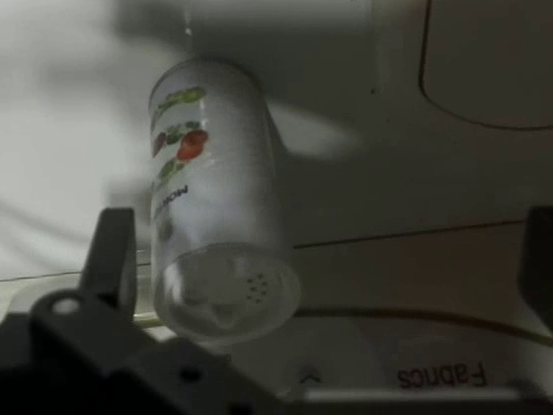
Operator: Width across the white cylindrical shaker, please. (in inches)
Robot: About 1.5 in
